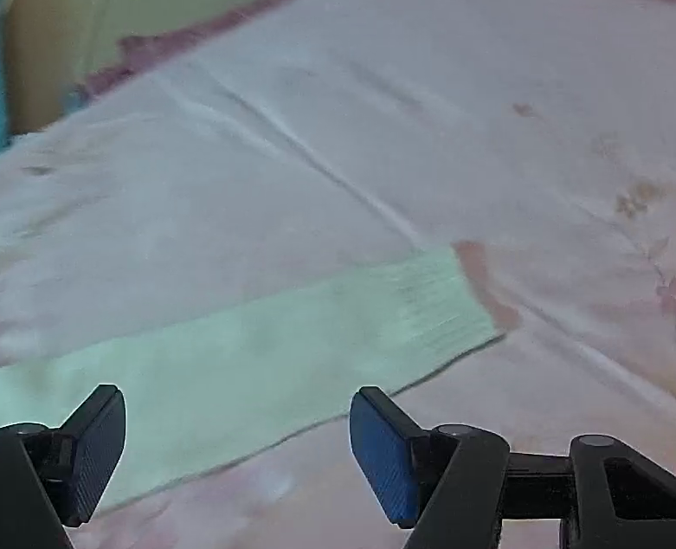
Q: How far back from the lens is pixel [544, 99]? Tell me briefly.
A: 37.6 cm.
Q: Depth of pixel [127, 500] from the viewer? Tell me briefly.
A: 23.1 cm, roughly.
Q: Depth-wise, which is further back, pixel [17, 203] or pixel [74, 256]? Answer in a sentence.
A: My answer is pixel [17, 203].
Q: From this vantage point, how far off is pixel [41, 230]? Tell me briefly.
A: 42.7 cm from the camera.
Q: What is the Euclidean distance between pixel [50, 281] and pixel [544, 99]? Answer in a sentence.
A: It's about 32.9 cm.
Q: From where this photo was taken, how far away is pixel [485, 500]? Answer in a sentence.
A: It's about 7.7 cm away.
